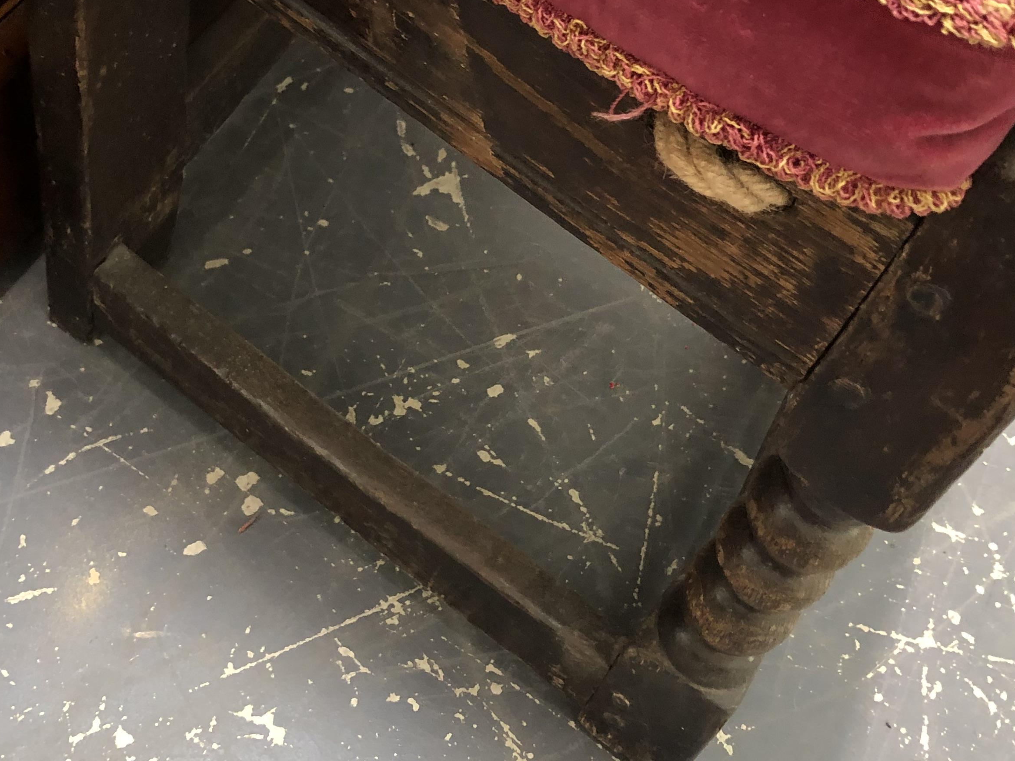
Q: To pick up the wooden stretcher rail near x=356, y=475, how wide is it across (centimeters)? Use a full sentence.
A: The span of the wooden stretcher rail near x=356, y=475 from edge to edge is 3.8 cm.
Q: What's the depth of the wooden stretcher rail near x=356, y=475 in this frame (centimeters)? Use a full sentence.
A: The wooden stretcher rail near x=356, y=475 is at a depth of 82.9 cm.
